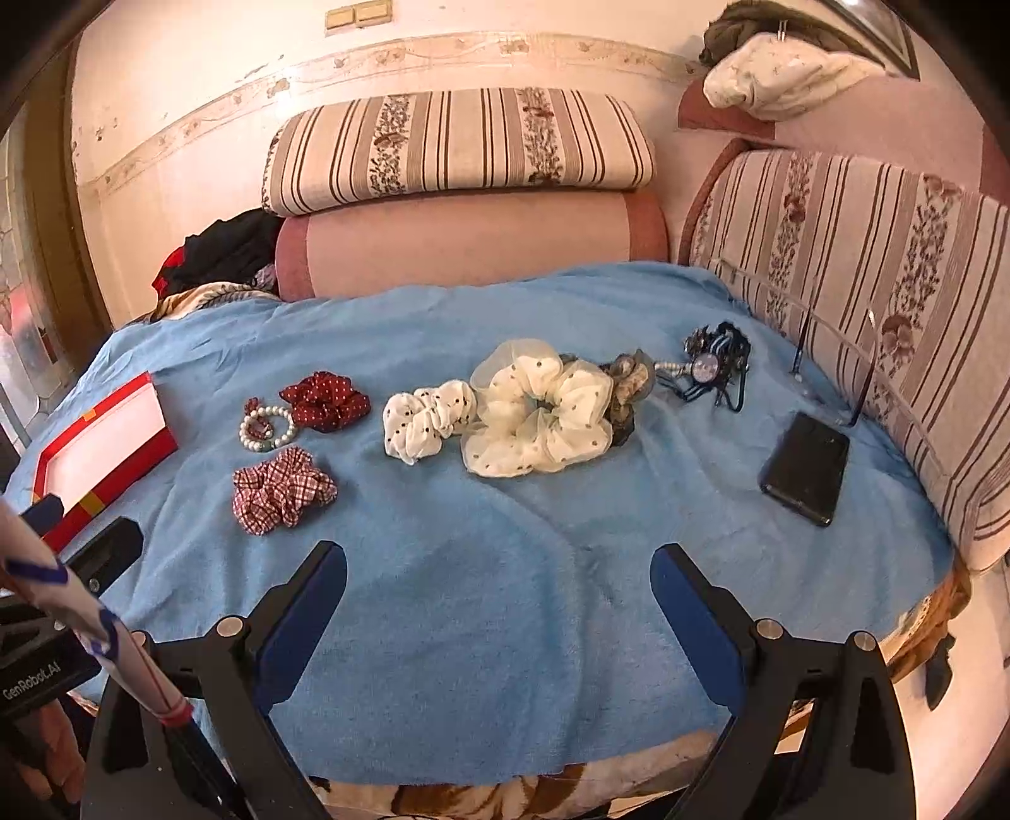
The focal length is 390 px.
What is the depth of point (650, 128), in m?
0.72
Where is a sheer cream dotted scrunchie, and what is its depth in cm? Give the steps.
Location: (534, 417)
Edges: (494, 352), (504, 477)
Size in the image = √((504 − 494)² + (477 − 352)²) = 125 px
True size ≈ 10.5 cm
Distance from the camera = focal length × true size ÷ size in the image = 390 × 10.5 ÷ 125 = 32.8 cm
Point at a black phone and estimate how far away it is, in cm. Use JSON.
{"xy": [805, 474], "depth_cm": 27.4}
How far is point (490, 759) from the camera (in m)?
0.15
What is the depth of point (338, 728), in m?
0.16
